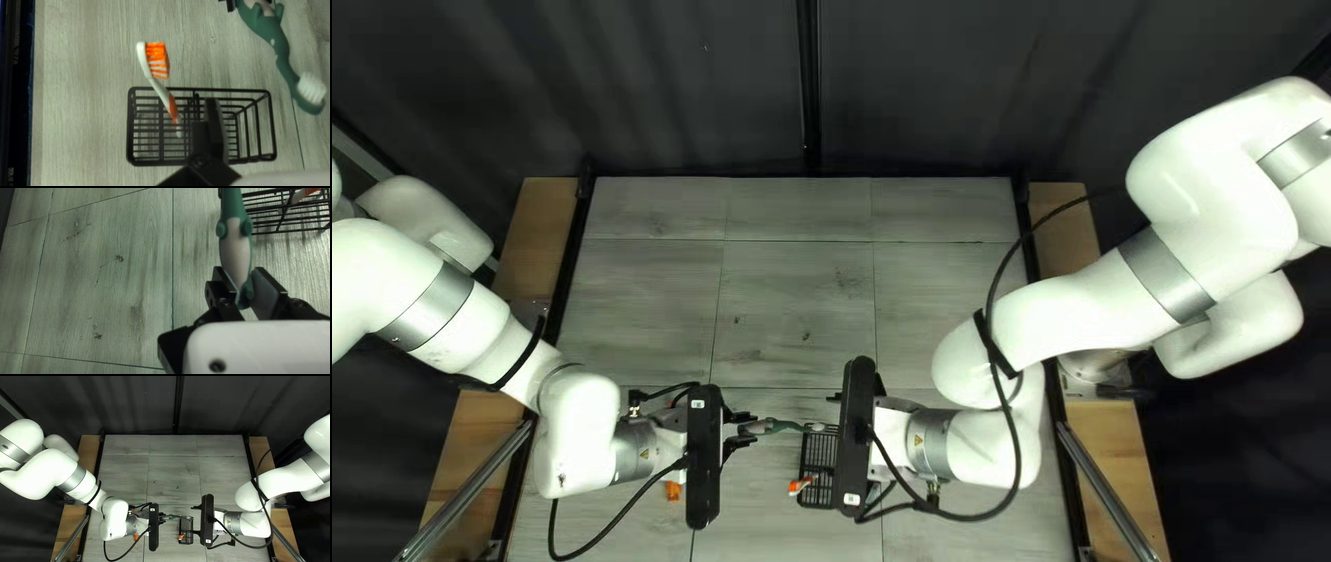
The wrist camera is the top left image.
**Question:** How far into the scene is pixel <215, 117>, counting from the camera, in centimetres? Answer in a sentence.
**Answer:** The range from the camera to pixel <215, 117> is 13 cm.

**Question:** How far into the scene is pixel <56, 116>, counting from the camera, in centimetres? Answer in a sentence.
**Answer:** The range from the camera to pixel <56, 116> is 31 cm.

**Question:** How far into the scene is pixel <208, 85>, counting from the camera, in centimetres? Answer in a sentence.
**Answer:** The range from the camera to pixel <208, 85> is 34 cm.

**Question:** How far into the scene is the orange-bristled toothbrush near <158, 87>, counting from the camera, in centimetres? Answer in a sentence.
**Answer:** The range from the camera to the orange-bristled toothbrush near <158, 87> is 20 cm.

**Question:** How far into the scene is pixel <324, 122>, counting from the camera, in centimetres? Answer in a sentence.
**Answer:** The range from the camera to pixel <324, 122> is 34 cm.

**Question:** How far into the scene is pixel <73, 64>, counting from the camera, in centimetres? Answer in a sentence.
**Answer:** The range from the camera to pixel <73, 64> is 33 cm.

